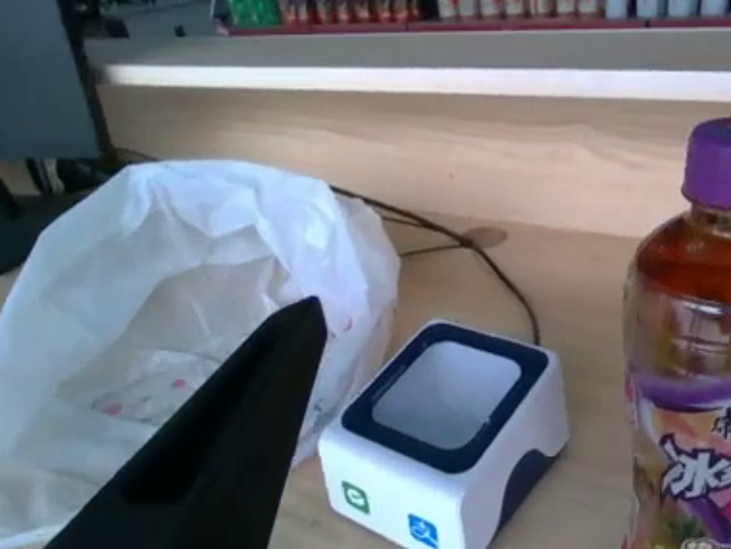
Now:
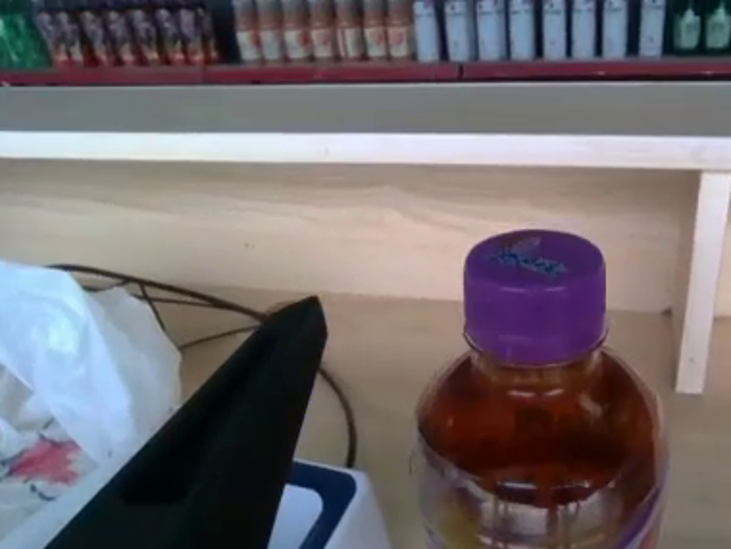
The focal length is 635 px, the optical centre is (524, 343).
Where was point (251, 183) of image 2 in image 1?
[461, 120]
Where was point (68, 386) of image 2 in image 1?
[317, 273]
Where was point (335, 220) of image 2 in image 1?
[530, 156]
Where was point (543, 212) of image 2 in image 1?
hidden
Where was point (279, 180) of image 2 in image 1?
[486, 117]
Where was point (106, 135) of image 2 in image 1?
[361, 69]
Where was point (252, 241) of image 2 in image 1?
[456, 172]
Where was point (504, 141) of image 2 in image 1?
[703, 78]
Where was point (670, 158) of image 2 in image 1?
out of view
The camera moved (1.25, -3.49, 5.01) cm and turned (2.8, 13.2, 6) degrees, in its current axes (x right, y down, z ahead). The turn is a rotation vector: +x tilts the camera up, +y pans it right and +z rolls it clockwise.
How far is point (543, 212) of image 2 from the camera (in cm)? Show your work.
In image 1: hidden, so can't triangulate
Depth by eye ≈ 48.2 cm
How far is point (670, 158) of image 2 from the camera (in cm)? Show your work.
In image 1: out of view, so can't triangulate
Depth by eye ≈ 34.2 cm
